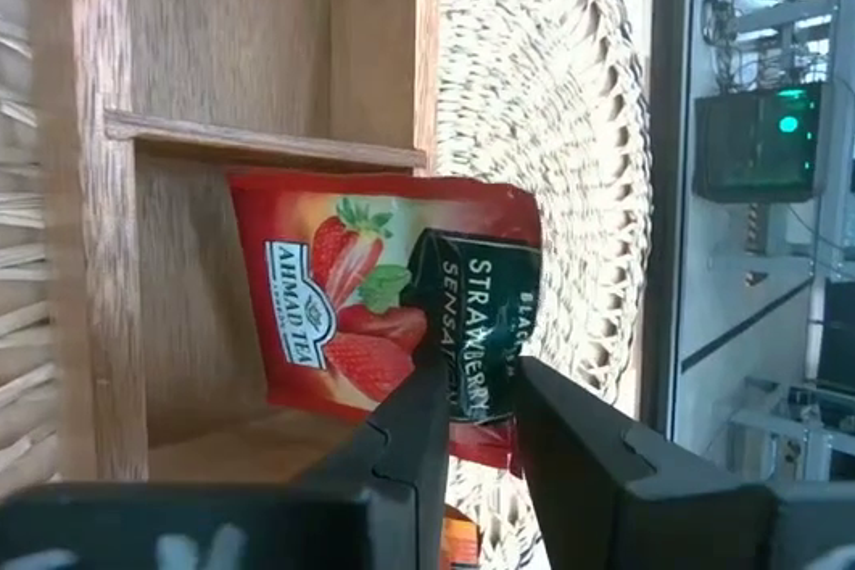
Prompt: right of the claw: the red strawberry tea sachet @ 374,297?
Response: no

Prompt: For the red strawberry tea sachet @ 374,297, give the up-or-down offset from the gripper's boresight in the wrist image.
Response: up: 14 mm

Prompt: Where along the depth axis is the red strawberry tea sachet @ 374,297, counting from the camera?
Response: 110 mm

